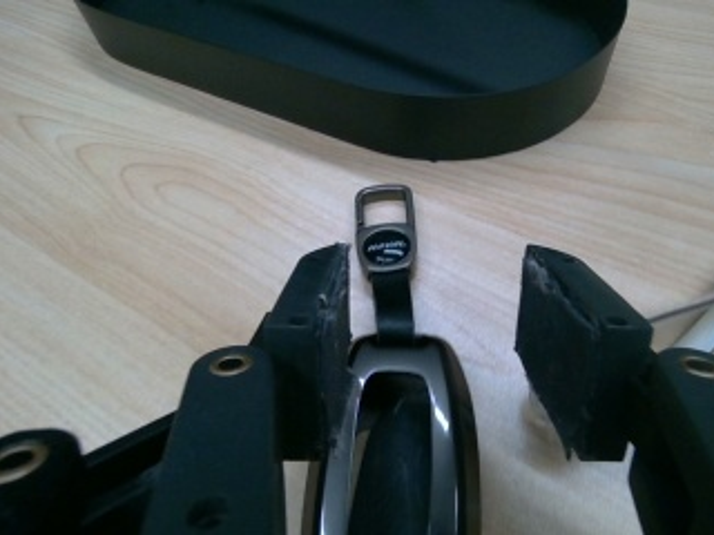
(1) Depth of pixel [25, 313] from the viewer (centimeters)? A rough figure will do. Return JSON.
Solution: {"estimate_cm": 17}
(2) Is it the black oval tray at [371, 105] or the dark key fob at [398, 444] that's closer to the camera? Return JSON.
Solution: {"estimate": "dark key fob"}
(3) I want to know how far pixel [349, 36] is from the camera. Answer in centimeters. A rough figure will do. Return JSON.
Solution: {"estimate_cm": 25}
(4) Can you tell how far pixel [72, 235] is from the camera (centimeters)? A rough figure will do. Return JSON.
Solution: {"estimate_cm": 19}
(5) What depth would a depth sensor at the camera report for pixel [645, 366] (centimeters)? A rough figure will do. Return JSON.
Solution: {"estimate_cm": 7}
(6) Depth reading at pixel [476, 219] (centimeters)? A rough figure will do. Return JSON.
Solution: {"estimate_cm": 17}
